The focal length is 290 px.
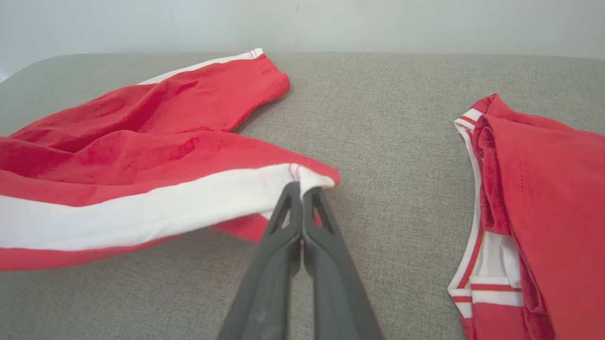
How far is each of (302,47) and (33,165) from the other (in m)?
0.44

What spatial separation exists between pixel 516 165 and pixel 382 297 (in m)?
0.12

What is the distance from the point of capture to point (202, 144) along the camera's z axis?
0.26m

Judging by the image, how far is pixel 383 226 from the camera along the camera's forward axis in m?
0.21

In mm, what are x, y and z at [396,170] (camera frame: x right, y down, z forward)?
(77, 0, 236)

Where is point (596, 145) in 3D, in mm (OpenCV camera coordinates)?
(199, -17, 185)

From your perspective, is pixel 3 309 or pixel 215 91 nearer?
pixel 3 309

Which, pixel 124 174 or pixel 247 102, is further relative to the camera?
pixel 247 102

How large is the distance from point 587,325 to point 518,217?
2.31 inches

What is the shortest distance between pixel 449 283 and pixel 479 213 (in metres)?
0.06

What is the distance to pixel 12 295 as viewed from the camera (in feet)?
0.79

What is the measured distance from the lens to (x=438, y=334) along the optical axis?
161mm

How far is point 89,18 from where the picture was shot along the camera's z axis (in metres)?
0.68

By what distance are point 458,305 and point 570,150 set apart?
0.13 metres

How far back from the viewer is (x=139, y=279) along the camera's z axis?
221 mm

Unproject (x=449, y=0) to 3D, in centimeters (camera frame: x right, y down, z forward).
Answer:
(21.1, -24.4, 41.5)

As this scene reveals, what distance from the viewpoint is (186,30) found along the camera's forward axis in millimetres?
615

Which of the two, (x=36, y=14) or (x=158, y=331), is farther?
(x=36, y=14)

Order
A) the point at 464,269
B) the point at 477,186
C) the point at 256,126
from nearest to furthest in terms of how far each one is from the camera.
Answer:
1. the point at 464,269
2. the point at 477,186
3. the point at 256,126

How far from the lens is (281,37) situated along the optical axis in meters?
0.55

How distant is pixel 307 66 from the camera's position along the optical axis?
0.37 meters

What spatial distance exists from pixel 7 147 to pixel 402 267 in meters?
0.35

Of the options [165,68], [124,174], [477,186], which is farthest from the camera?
[165,68]
